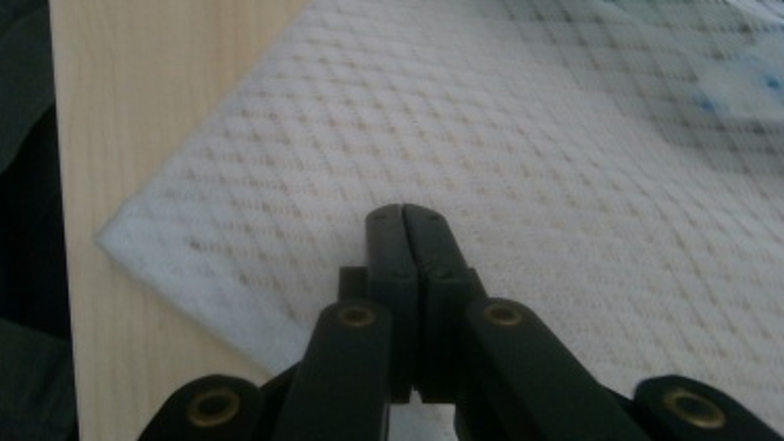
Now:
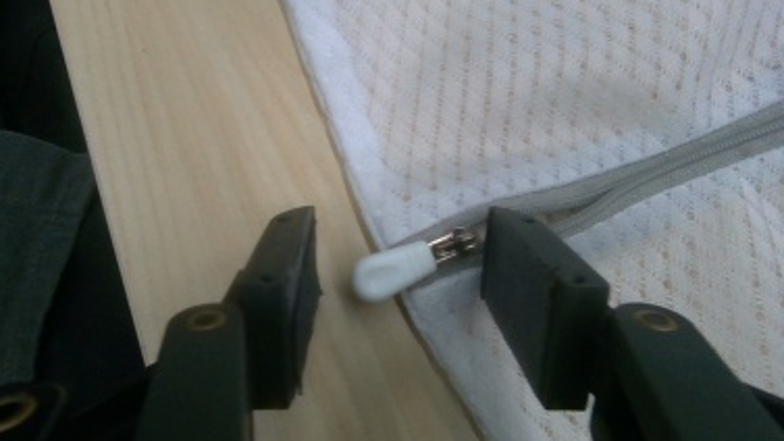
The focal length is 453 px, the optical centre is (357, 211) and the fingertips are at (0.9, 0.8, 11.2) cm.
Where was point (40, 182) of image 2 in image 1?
[32, 383]
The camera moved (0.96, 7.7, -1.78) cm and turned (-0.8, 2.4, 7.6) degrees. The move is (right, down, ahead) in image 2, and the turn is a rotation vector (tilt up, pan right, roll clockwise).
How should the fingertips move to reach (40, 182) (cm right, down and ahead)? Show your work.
Same point in image 1: (32, 383)
Lens distortion: small
Without the rotation = (32, 383) rotated by (0.8, -2.4, -7.6) degrees = (31, 425)
Parallax in y = 425 - 182 = 243 px
Pixels from centre = 425 - 211 = 214 px
Depth = (focal length · move down - pixels from centre · move ahead) / parallax = (453 · 7.7 - 214 · (-1.78)) / 243 = (3488.1 - (-380.92)) / 243 = 3869.02 / 243 = 15.9 cm
Right of the camera ≈ -11.3 cm
Down from the camera ≈ -1.0 cm
Offset = (right, down, depth) - fingertips = (-11.3, -1.0, 15.9) - (0.9, 0.8, 11.2) = (-12.2, -1.8, 4.7) cm
If I closed now, would that point be between the fingertips? no
